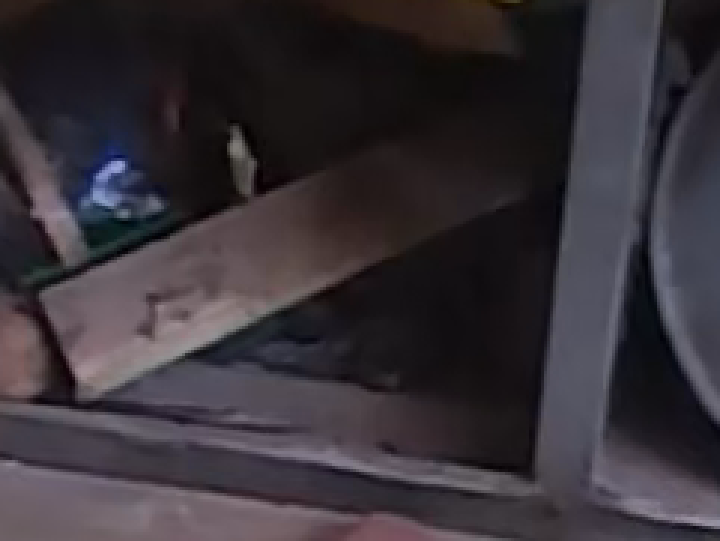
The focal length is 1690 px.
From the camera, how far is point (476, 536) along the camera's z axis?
895 mm

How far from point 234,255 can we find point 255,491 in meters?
0.125

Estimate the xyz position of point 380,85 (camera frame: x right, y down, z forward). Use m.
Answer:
(0.012, -0.104, 0.952)

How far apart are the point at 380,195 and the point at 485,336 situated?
9.6cm

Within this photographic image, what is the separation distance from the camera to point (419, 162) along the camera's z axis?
92.5 cm

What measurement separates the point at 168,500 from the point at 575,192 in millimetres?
287

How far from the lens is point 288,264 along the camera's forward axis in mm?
905

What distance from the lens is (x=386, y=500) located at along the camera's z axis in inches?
35.17

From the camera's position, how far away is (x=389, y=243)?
926 millimetres

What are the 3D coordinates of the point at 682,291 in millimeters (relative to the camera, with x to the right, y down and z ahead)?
(166, 11, 862)

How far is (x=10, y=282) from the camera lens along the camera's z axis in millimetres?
931

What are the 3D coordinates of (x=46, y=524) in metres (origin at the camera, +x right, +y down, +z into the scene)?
(-0.163, 0.132, 0.906)

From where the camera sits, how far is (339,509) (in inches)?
35.41

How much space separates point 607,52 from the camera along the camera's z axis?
738 mm

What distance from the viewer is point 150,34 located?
0.986 meters
